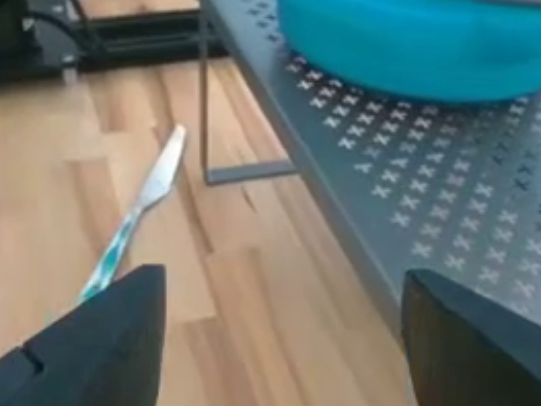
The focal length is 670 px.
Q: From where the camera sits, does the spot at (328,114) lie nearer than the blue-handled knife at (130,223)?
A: yep
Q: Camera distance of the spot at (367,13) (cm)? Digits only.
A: 25.2
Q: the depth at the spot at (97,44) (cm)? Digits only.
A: 60.4
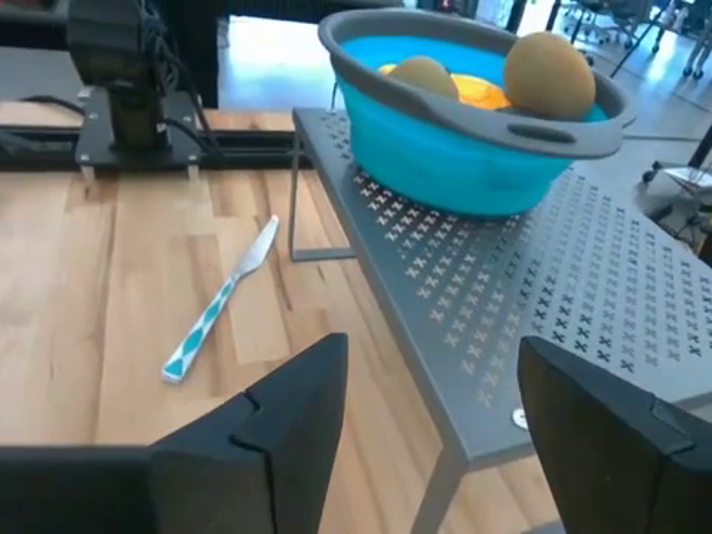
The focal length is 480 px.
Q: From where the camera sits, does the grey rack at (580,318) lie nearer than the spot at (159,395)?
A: yep
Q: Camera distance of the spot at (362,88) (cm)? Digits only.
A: 25.3
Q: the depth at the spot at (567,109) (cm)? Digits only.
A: 30.1
